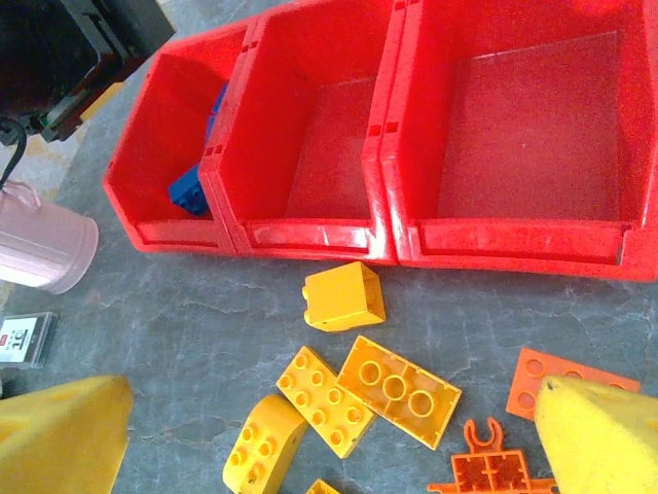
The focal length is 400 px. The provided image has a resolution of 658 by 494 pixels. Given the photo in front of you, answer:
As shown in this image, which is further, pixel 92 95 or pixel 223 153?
pixel 223 153

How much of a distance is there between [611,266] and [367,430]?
155 mm

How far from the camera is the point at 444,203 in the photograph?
0.263 meters

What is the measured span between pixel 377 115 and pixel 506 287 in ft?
0.395

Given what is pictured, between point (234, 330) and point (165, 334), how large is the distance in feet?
0.249

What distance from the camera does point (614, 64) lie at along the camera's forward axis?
0.245 metres

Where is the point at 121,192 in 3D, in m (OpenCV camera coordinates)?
(-0.174, -0.042, 0.329)

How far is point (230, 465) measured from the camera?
24.2cm

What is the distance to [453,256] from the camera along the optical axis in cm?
21.3

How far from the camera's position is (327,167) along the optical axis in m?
0.320

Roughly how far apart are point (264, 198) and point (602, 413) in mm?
257

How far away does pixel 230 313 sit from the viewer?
1.031ft

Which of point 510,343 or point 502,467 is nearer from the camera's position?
point 502,467

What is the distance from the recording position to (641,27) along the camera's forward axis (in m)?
0.184

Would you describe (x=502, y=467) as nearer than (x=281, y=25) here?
Yes

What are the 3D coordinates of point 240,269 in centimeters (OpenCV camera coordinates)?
(-7.6, 2.1, 32.6)

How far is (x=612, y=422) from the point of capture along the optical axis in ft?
0.229

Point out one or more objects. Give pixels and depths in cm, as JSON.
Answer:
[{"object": "containers", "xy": [308, 238], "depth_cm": 25.8}, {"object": "small white card", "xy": [23, 340], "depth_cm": 41.6}, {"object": "yellow block", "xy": [343, 295], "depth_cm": 23.9}, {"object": "pink cup", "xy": [41, 247], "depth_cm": 38.8}]
